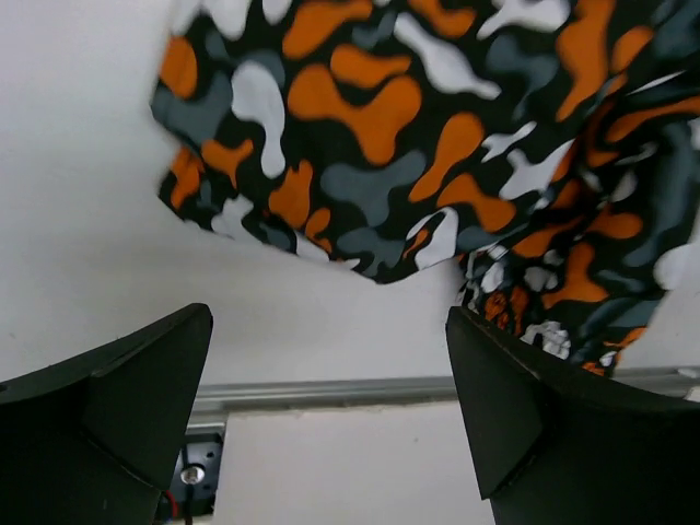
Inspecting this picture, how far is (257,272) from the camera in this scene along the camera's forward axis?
0.311m

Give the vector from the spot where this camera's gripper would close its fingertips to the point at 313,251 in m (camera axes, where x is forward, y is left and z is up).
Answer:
(0.117, 0.012, 0.026)

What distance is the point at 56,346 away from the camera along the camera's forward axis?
29.1 centimetres

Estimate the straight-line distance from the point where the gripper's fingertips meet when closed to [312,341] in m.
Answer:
0.210

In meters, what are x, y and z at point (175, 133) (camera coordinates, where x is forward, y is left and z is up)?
(0.241, 0.094, 0.075)

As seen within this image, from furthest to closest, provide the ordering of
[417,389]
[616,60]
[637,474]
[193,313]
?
1. [417,389]
2. [616,60]
3. [193,313]
4. [637,474]

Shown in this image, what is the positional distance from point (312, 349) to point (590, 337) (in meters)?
0.203

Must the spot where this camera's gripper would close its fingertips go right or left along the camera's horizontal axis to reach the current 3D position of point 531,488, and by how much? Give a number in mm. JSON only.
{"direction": "right", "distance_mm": 42}

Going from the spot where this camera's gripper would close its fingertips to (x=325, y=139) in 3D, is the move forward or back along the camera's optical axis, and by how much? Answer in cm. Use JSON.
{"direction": "forward", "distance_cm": 7.8}

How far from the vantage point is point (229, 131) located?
236 millimetres

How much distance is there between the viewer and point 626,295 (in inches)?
10.03

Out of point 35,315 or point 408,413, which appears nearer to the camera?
point 35,315

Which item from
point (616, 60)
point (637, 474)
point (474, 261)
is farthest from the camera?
point (474, 261)

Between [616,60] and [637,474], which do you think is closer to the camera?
[637,474]

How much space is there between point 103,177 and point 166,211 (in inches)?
1.59

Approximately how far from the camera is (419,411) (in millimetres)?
423

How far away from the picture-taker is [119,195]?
261 mm

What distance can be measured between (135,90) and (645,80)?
279 millimetres

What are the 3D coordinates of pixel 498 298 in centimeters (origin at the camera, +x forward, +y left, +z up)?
(32.4, -11.8, -2.4)

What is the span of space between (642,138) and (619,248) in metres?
0.063

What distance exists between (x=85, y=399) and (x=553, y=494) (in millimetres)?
87

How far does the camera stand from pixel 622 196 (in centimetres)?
24.8

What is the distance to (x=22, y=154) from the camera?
0.778ft

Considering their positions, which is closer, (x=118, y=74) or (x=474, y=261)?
(x=118, y=74)

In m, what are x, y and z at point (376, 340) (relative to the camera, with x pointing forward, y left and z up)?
(0.373, -0.030, -0.064)

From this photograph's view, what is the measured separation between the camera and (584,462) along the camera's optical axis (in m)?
0.064

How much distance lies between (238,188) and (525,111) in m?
0.164
